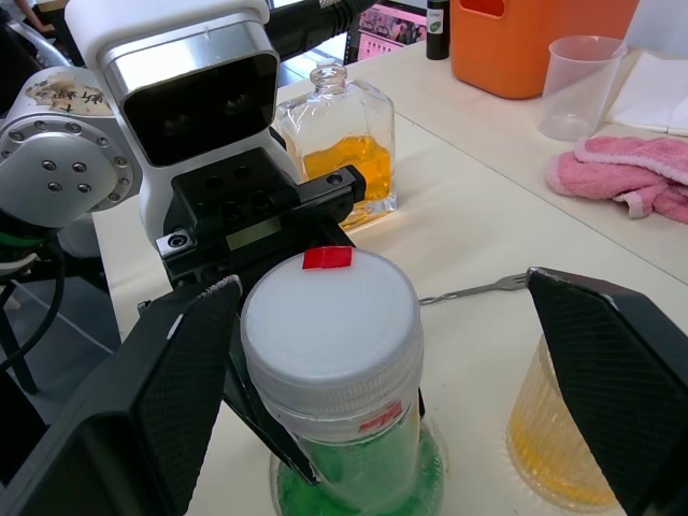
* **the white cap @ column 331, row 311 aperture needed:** 3.6 cm
